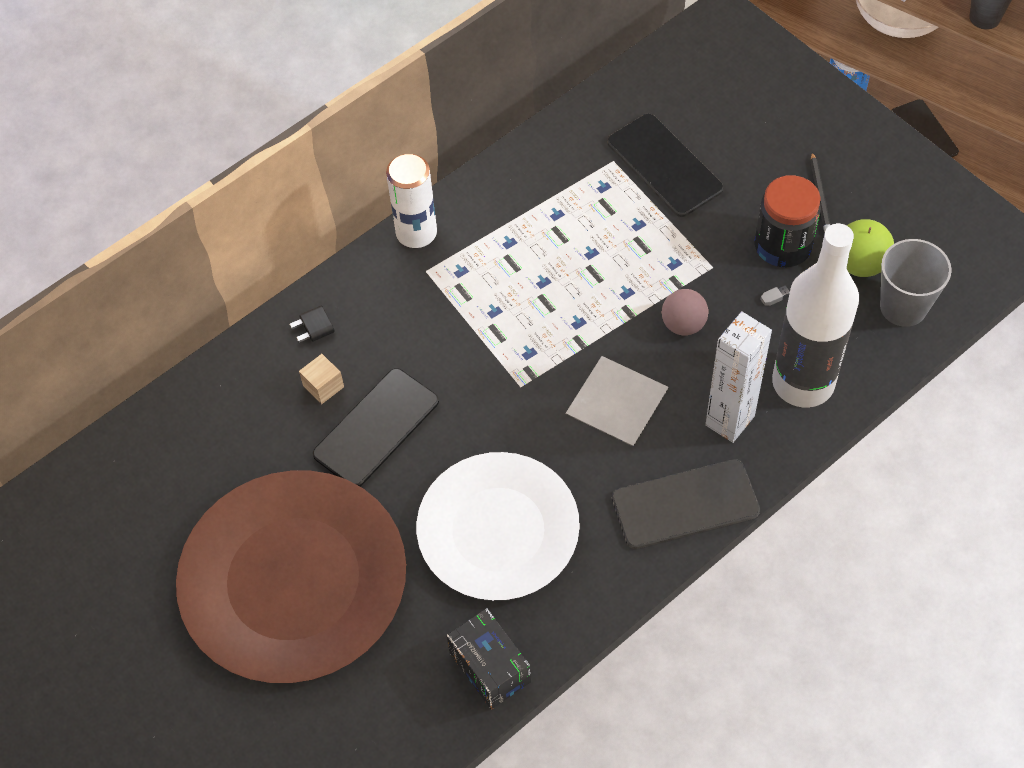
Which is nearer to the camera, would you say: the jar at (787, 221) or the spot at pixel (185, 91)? the jar at (787, 221)
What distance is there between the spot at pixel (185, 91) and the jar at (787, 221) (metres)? about 1.73 metres
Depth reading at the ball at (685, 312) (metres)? about 1.96 metres
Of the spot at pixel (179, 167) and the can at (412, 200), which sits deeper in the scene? the spot at pixel (179, 167)
